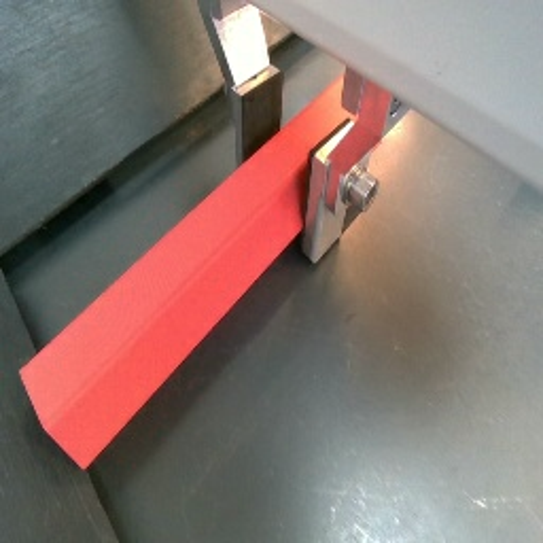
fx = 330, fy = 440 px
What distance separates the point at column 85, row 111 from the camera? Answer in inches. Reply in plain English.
The camera sees the point at column 85, row 111 at a depth of 5.9 inches.
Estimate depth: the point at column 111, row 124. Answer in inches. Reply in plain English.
The camera's distance to the point at column 111, row 124 comes out to 6.1 inches.
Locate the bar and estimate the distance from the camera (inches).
column 202, row 266, 4.4 inches
